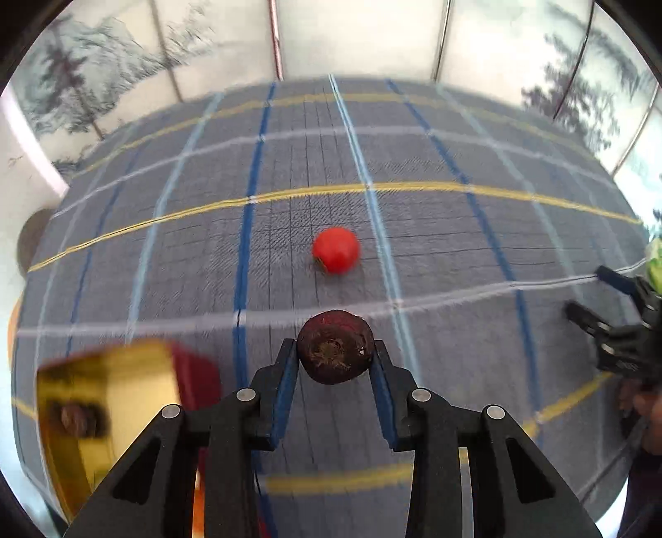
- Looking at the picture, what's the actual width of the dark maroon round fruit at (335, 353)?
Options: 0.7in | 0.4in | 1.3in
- 1.3in
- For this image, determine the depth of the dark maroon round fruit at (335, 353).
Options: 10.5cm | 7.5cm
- 10.5cm
